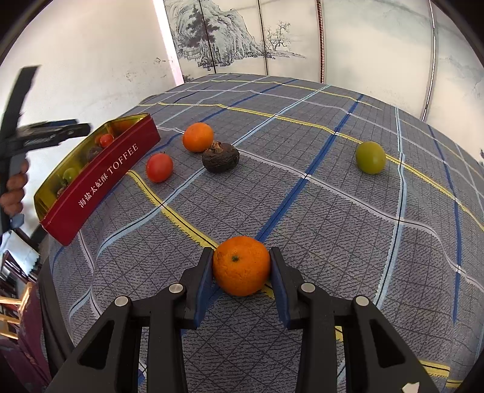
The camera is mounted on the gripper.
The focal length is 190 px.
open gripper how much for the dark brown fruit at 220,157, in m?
0.036 meters
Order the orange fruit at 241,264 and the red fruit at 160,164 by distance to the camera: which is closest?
the orange fruit
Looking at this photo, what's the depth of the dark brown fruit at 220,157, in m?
0.180 meters
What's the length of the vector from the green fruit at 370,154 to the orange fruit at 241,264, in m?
0.165 meters
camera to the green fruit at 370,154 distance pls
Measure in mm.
150 millimeters
